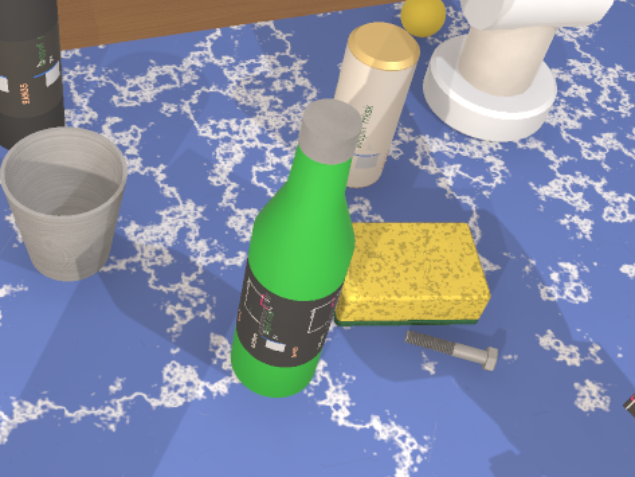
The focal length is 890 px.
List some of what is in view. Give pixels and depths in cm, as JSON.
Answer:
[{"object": "ball", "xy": [423, 14], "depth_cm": 84.3}, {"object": "bottle", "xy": [15, 12], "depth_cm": 59.4}]

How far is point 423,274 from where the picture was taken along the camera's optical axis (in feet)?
2.115

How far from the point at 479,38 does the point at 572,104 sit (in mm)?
143

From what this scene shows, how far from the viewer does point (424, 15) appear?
843mm

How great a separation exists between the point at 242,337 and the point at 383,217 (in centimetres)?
19.7

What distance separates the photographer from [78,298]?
624 millimetres

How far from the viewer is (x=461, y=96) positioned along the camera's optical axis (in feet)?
2.544

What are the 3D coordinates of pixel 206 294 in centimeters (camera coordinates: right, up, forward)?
(-8.1, -4.1, 64.5)

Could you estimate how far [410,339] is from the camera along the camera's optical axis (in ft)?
2.101

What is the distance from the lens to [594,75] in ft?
2.886

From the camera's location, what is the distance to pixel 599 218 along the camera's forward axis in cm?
76.0

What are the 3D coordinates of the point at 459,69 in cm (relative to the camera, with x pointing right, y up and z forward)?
(12.5, 15.0, 79.6)

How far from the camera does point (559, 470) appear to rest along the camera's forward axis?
0.607m

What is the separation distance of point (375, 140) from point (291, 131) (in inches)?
4.03
